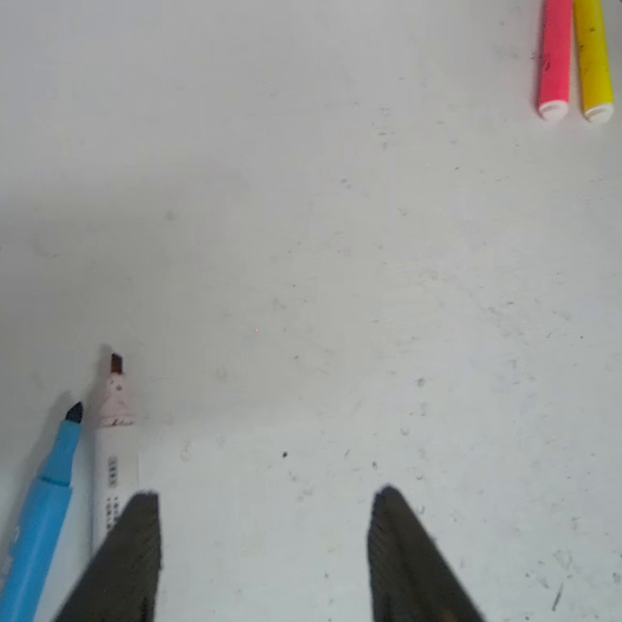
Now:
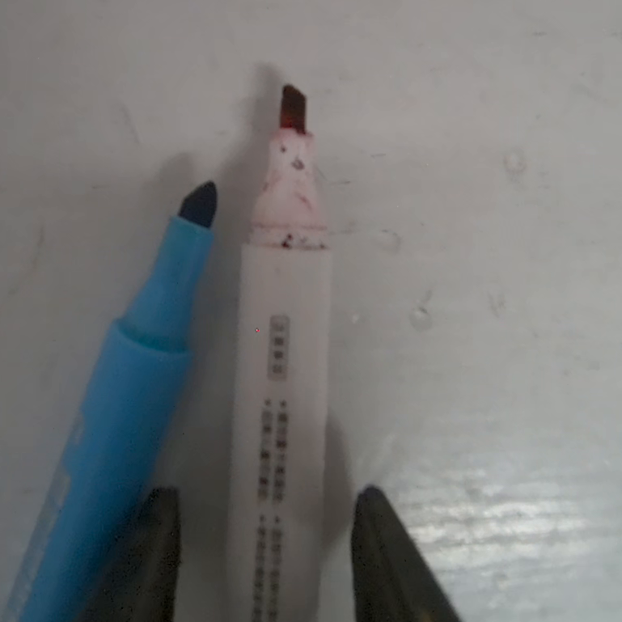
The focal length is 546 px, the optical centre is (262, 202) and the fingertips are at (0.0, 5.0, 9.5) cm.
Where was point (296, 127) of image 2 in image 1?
[118, 371]
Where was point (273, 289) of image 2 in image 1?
[109, 445]
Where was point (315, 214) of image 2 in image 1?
[127, 409]
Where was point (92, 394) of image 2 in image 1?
[25, 514]
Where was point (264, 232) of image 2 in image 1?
[104, 420]
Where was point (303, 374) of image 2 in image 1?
[125, 482]
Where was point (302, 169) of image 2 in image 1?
[120, 389]
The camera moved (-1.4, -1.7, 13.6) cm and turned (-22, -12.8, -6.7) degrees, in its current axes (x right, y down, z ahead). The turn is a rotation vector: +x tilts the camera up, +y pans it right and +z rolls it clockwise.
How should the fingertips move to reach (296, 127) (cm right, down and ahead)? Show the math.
In image 1: (118, 371)
Lens distortion: small
Corrected for the turn = (118, 371) rotated by (22, 12.8, 6.7) degrees = (242, 144)
Parallax in x = 242 - 296 = -54 px
Pixels from centre = 242 - 262 = -20 px
Depth = (focal length * move right - pixels from centre * move ahead) / parallax = (546 * (-1.4) - (-20) * 13.6) / (-54) = (-764.4 - (-272)) / (-54) = -492.4 / (-54) = 9.1 cm
Right of the camera = (x - centre x) * depth / focal length = (296 - 262) * 9.1 / 546 = 0.6 cm
Down from the camera = (y - centre y) * depth / focal length = (127 - 202) * 9.1 / 546 = -1.2 cm
From the fingertips = (right, down, depth) - fingertips = (0.6, -1.2, 9.1) - (0.0, 5.0, 9.5) = (0.6, -6.2, -0.4) cm
Is that point where the fingertips would close? no
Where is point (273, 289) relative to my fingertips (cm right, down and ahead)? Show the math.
In image 1: (109, 445)
Lens distortion: small, but non-square pixels can throw off triangulation
Depth by eye ≈ 8.8 cm
Right of the camera = (x - centre x) * depth / focal length = (273 - 262) * 8.8 / 546 = 0.2 cm
Down from the camera = (y - centre y) * depth / focal length = (289 - 202) * 8.8 / 546 = 1.4 cm
From the fingertips = (right, down, depth) - fingertips = (0.2, 1.4, 8.8) - (0.0, 5.0, 9.5) = (0.2, -3.6, -0.7) cm
Is that point where the fingertips would close? no
